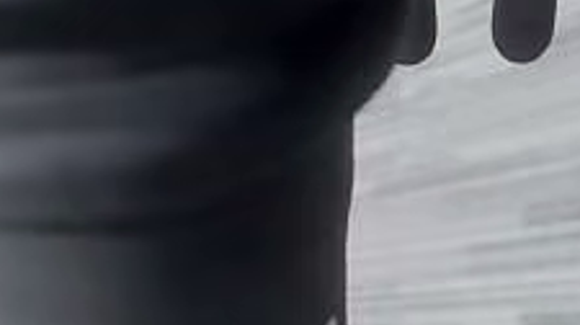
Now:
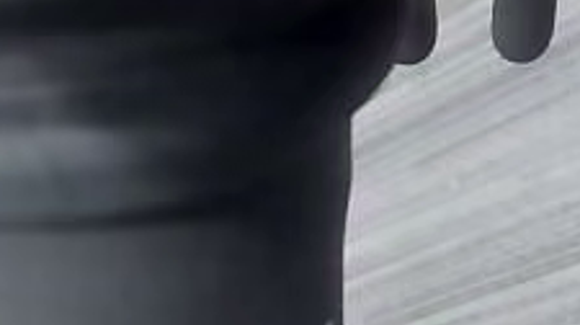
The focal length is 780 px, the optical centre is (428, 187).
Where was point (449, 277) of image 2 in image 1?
out of view
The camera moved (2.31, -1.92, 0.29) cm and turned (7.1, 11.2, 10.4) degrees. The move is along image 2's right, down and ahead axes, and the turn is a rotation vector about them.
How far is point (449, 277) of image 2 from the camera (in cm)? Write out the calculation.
Same point in image 1: out of view, so can't triangulate
Depth ≈ 77.2 cm
